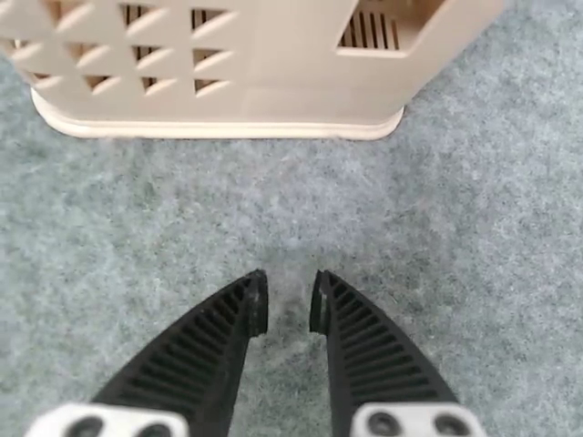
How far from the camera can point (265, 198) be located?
15.5 centimetres

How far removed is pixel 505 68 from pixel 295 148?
0.113 meters

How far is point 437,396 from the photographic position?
8.3cm

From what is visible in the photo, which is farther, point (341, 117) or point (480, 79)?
point (480, 79)

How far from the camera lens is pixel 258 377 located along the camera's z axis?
0.141 m

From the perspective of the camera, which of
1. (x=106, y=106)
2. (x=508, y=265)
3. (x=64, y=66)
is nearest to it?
(x=64, y=66)

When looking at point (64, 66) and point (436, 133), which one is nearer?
point (64, 66)

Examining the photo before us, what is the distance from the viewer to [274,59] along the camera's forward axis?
0.375 ft

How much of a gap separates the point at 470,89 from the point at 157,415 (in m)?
0.180

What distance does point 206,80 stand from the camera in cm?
12.6

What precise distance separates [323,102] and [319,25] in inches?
1.63

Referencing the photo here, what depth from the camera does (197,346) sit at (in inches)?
3.74

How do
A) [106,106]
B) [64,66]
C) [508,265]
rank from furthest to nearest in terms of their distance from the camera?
[508,265] > [106,106] > [64,66]

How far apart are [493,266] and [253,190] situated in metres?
0.102

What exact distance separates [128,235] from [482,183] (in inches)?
5.63

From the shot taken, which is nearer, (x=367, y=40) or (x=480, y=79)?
(x=367, y=40)

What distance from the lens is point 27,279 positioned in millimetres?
133

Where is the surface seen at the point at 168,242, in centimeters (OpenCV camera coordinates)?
(-4.6, 0.8, 14.4)

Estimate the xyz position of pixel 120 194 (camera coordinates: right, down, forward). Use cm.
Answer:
(-6.3, -0.9, 14.4)

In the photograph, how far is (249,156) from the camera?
158 millimetres

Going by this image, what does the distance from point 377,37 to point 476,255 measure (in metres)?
0.094

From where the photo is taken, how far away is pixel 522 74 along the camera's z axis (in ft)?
0.645

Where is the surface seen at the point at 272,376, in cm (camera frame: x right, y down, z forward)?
(-0.9, 5.4, 14.2)
